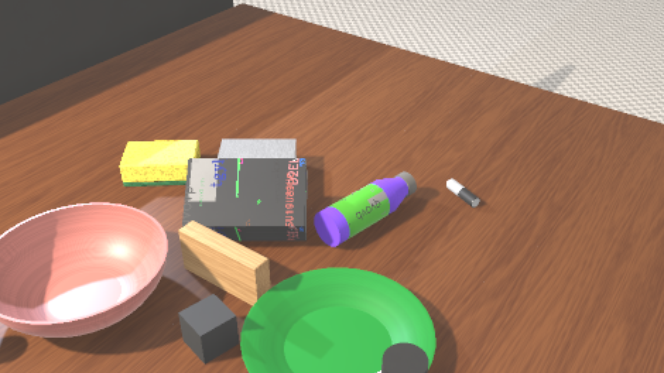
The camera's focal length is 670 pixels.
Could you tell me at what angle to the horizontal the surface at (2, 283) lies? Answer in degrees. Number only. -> 53
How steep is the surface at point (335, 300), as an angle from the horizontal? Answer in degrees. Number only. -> 22
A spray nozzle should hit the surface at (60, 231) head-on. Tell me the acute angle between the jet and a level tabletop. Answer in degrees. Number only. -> 29
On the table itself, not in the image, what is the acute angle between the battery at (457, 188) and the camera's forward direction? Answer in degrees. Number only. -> 32
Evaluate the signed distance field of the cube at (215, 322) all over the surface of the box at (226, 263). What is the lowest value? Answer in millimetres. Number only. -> 36
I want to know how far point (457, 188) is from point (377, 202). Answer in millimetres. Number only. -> 126
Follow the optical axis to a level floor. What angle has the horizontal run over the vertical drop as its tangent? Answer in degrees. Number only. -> 55
